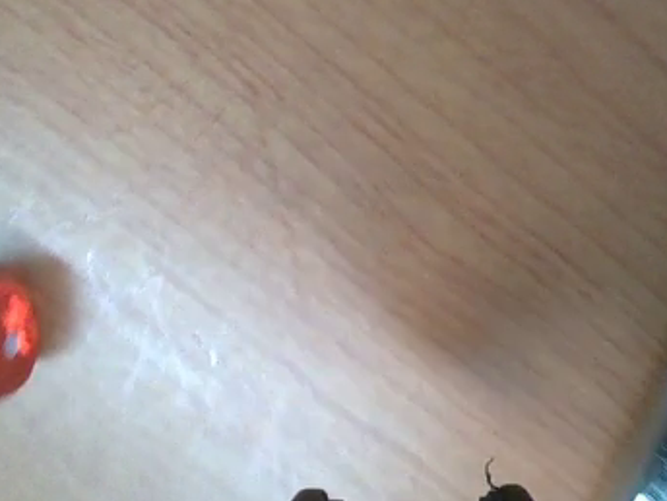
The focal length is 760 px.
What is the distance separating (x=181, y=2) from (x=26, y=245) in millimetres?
46

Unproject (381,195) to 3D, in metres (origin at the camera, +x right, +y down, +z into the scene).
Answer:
(0.007, -0.008, 0.116)

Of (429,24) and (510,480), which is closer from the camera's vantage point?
(429,24)

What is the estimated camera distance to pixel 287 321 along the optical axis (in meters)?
0.124

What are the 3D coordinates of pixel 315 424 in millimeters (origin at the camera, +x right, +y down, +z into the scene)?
(-3, 29, 129)

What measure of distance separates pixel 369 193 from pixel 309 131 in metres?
0.013

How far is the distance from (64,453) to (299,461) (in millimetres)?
41

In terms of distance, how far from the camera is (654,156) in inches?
4.29

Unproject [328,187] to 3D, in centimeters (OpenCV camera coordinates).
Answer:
(-0.1, -1.0, 11.7)

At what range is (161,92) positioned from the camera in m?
0.116

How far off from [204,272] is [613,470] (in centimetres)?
7.6

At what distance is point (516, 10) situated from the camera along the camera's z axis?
0.106 m

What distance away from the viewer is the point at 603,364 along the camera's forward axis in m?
0.120

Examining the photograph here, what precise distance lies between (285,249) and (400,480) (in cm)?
4.5

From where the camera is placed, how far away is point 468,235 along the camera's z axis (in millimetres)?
116

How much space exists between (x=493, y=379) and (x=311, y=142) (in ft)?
0.158

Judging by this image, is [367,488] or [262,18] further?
[367,488]

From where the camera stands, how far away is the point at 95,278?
0.126 meters

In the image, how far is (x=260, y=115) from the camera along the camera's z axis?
0.376 feet

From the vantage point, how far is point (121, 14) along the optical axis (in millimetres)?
113
